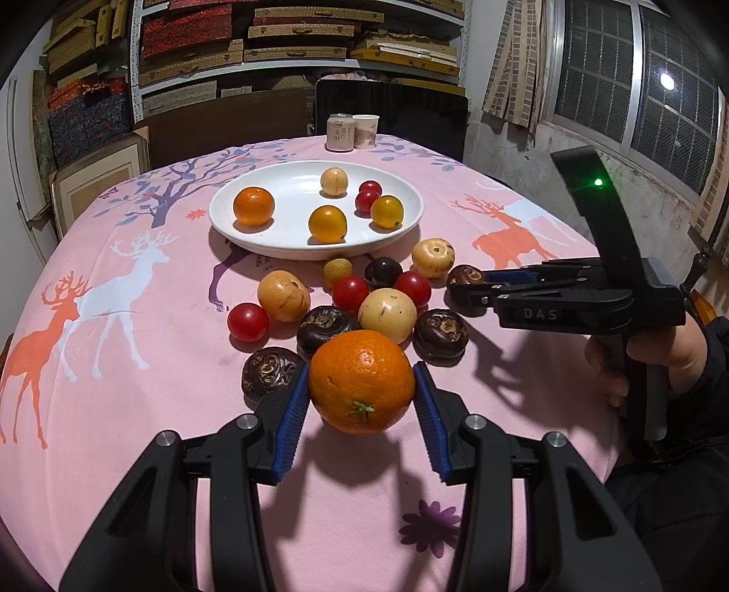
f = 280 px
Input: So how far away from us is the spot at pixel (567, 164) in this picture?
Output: 10.7 centimeters.
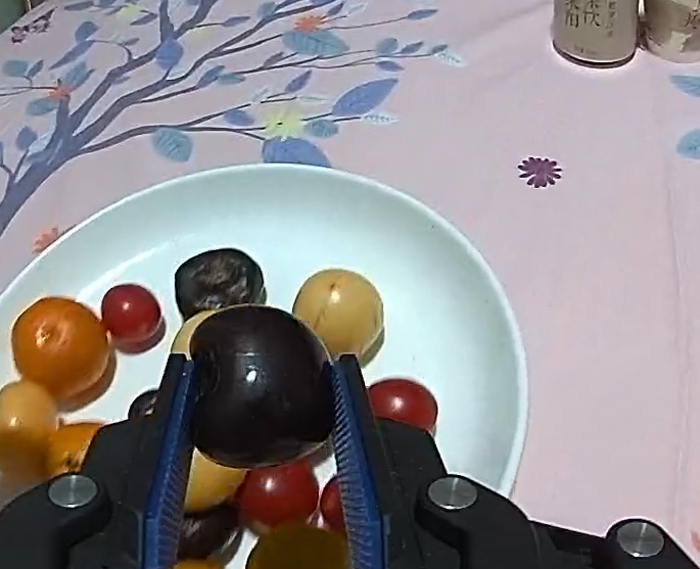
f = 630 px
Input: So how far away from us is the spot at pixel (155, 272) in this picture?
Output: 32.4 centimeters.
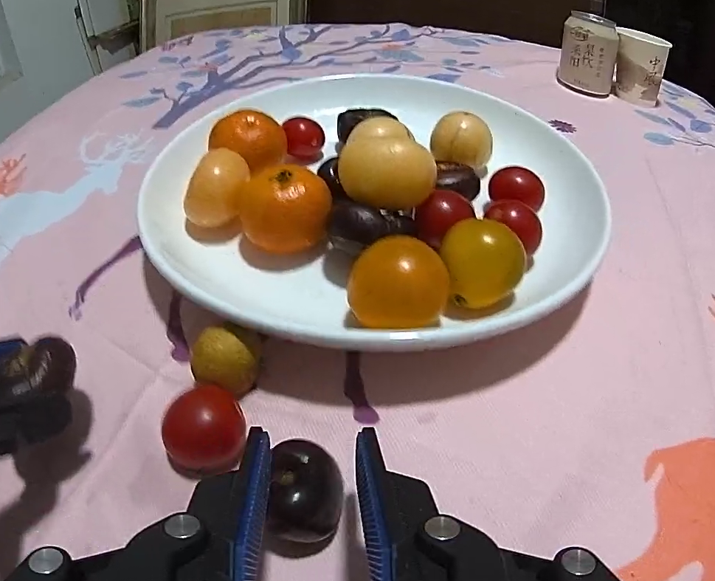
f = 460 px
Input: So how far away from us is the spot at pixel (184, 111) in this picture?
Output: 38.8 centimeters.
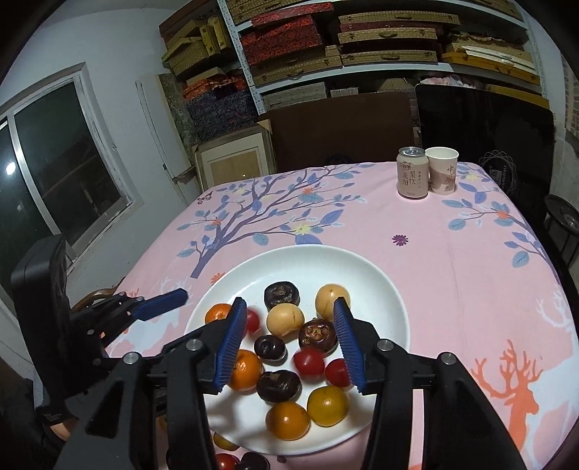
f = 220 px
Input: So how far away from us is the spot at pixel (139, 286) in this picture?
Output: 39.9 centimeters.
